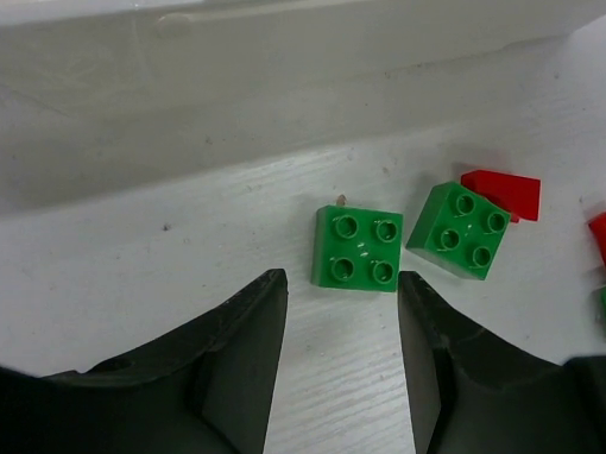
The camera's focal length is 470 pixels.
Would the claim 'the red wedge sits to the left of the green two-by-two brick @ 358,247 from the camera's view' be accurate?
[1] yes
[2] no
Answer:
[2]
With the camera turned upside down around its lens axis, which side of the red wedge would the green two-by-two brick @ 358,247 be on, right or left?
[1] right
[2] left
Answer:
[1]
